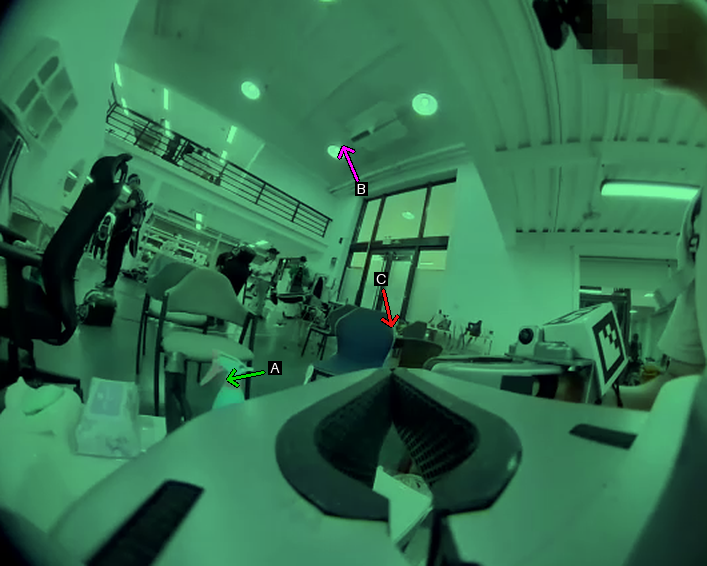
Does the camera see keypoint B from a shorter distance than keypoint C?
no

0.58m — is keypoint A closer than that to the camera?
yes

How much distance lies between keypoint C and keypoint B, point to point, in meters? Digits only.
5.98

